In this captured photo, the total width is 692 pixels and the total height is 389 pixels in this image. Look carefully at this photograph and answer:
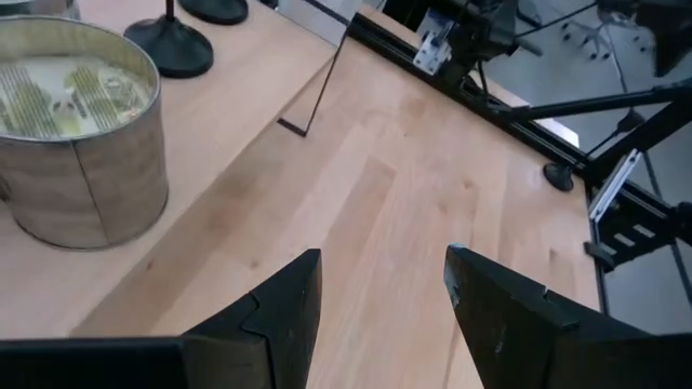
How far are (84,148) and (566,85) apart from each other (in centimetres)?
405.1

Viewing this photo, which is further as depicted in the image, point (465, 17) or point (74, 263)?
point (465, 17)

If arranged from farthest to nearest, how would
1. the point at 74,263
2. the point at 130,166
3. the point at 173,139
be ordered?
the point at 173,139, the point at 74,263, the point at 130,166

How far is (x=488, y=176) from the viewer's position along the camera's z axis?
0.624 meters

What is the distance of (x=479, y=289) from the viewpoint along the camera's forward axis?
0.273ft

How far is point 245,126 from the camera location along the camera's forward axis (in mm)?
283

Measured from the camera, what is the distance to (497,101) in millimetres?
756

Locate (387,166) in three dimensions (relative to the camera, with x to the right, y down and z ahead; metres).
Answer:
(0.060, -0.049, 0.541)

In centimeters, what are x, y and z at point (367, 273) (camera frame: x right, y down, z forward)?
(2.2, 9.0, 41.9)

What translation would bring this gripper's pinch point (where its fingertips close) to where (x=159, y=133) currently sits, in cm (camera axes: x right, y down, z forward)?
(-10.3, -5.1, 6.1)

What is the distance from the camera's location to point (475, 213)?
55.5cm

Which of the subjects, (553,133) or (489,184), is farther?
(553,133)

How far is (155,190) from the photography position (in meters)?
0.192

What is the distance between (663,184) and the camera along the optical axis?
113.79 inches

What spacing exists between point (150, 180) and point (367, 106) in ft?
1.554

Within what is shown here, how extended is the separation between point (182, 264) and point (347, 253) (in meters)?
0.183

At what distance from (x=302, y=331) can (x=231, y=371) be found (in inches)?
1.40

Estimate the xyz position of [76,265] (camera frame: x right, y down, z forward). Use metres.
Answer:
(-0.144, 0.035, 0.183)

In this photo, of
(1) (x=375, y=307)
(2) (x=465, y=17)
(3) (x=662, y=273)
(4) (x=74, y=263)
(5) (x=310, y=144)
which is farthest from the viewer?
(3) (x=662, y=273)

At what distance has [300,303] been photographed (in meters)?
0.077

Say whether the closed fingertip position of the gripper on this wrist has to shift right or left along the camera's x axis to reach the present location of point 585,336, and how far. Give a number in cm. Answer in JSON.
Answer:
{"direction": "right", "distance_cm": 2.8}

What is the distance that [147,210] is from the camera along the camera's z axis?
0.194 meters

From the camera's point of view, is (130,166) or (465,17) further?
(465,17)

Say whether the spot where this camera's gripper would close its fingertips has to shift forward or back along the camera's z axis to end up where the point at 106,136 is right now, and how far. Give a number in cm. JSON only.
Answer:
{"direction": "forward", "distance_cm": 2.6}

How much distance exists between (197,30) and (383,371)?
373 millimetres

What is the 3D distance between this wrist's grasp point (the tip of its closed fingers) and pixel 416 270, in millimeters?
356

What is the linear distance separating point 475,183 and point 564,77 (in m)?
3.700
